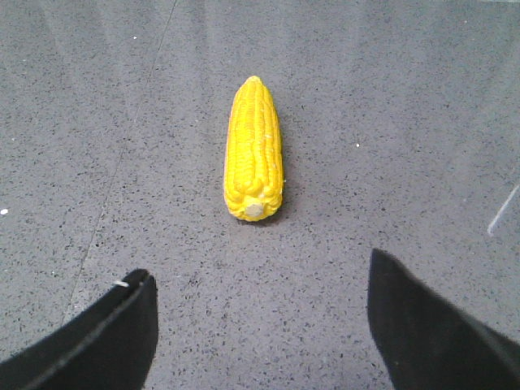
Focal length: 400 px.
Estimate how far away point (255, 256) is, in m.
0.306
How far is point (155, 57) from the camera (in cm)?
48.5
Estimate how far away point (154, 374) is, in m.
0.250
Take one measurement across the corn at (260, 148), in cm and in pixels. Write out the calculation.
Real size ≈ 4.5 cm
Endpoints: (227, 148), (281, 148)
Size in pixels = 281 − 227 = 54 px
